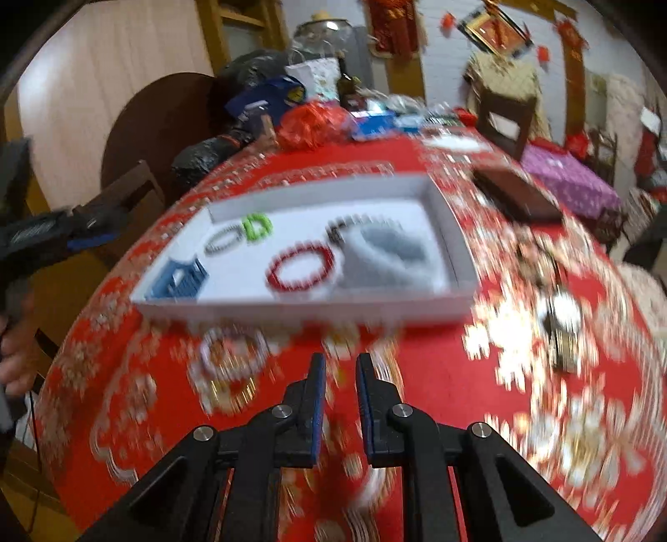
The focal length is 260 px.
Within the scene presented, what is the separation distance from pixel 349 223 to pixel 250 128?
0.794 metres

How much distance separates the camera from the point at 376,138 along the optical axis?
0.588 metres

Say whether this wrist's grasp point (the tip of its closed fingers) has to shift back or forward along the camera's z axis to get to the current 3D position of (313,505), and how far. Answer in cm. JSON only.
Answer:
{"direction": "back", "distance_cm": 2.1}

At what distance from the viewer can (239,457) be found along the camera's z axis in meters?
0.056

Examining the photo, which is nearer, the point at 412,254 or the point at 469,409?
the point at 469,409

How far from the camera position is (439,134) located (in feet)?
1.937

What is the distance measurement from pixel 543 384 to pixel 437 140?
0.634m

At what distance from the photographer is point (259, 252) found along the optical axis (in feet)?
0.932

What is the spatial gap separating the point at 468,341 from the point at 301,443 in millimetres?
143

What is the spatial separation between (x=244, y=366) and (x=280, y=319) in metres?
0.047

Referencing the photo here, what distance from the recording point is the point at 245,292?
240 mm

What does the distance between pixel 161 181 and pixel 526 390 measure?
123.0 centimetres

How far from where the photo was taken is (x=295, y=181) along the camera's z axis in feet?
1.453

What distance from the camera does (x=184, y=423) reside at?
152mm

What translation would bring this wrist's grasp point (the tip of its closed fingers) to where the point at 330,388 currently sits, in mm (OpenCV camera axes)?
(-4, 24, 31)

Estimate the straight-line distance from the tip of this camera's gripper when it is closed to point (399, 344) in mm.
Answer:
62

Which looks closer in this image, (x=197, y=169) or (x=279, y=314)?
(x=279, y=314)

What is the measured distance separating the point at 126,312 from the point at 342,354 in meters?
0.306

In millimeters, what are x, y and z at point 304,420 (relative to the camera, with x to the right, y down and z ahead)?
(-10, 41, 77)

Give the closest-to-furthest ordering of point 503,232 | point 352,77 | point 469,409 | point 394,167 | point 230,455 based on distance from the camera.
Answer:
point 230,455 < point 469,409 < point 503,232 < point 394,167 < point 352,77

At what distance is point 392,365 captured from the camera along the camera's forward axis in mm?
164

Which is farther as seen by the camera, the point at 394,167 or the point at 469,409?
the point at 394,167

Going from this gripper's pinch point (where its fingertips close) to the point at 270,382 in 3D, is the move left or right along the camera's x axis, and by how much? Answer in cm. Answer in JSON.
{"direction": "left", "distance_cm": 4.7}

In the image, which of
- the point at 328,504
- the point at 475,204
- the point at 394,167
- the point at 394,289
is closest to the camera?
the point at 328,504

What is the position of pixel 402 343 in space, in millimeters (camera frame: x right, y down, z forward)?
(47, 33, 174)

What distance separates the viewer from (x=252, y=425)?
0.228 ft

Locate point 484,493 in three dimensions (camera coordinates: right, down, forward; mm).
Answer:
(37, 50, 42)
